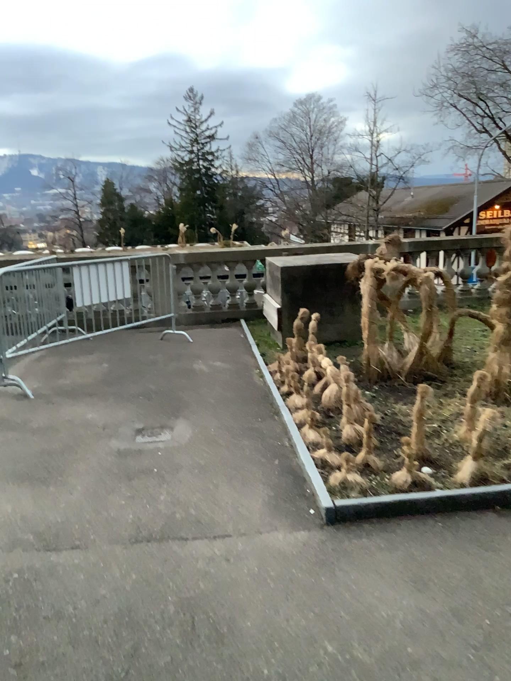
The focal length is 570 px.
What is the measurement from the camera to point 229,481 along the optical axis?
3.33 m

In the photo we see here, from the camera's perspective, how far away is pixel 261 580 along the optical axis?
94.3 inches

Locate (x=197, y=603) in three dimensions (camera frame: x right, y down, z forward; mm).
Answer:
(-229, 1081, 2260)

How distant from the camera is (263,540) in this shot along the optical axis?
2701 millimetres

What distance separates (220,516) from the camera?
9.64 ft

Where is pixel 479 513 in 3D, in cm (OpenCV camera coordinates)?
(113, 90, 284)

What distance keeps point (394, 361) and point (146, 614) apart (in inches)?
126

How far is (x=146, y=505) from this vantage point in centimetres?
306

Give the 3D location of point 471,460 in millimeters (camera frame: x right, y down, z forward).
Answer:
(1198, 704, 3133)

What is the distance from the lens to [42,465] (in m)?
3.63

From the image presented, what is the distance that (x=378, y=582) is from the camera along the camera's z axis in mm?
2348

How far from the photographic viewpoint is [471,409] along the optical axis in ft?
11.4

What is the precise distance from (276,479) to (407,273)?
237cm

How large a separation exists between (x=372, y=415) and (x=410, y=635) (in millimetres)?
1948

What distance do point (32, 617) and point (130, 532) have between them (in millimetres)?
653

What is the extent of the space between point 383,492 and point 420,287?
7.32 ft

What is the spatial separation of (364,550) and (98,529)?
130 cm

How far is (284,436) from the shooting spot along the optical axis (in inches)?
156
